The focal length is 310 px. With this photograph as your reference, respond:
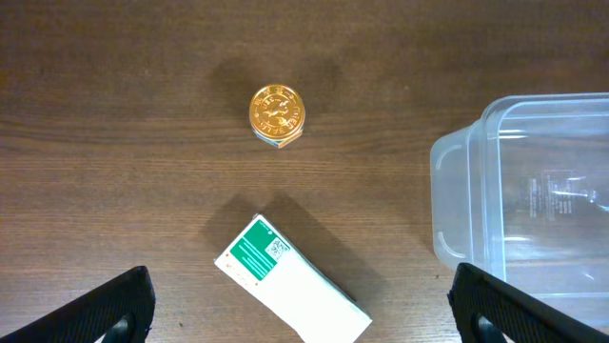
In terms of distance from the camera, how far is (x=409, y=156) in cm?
27.3

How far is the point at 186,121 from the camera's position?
0.874 feet

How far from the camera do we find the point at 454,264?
10.62 inches

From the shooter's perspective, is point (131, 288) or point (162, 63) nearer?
point (131, 288)

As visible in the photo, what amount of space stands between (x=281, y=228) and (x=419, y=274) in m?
0.13

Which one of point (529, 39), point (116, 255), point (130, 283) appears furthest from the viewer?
point (529, 39)

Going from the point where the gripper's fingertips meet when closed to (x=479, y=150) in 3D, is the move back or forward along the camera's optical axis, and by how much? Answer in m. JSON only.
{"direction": "forward", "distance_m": 0.091}

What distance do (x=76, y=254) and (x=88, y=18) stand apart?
0.669 feet

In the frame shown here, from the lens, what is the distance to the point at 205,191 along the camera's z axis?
0.26 meters

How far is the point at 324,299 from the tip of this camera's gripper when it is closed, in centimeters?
15.1

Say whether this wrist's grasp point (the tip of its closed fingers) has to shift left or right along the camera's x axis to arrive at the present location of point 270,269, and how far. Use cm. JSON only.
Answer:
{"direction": "left", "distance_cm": 2.5}

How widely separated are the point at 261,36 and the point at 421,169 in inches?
7.23

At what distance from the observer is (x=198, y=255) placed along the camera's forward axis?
0.26 metres

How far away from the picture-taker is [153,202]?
26.2 centimetres

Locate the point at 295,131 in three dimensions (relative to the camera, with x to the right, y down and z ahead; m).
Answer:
(-0.008, -0.029, 0.225)

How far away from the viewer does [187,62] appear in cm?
26.9

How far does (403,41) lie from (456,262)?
0.20m

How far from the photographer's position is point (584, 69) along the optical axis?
0.28 m

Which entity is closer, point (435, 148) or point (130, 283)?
point (130, 283)

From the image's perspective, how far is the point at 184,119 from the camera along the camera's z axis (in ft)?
0.87

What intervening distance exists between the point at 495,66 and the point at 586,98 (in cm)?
11.9

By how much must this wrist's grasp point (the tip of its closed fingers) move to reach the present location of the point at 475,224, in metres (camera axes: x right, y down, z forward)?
(0.111, 0.000, 0.104)

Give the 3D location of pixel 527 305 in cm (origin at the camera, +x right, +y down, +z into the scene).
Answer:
(4.9, 2.9, 6.7)

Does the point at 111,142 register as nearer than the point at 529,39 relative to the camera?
Yes

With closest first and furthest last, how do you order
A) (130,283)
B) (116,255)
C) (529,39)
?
1. (130,283)
2. (116,255)
3. (529,39)

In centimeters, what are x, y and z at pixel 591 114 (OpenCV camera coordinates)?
(20.1, -4.1, 21.5)
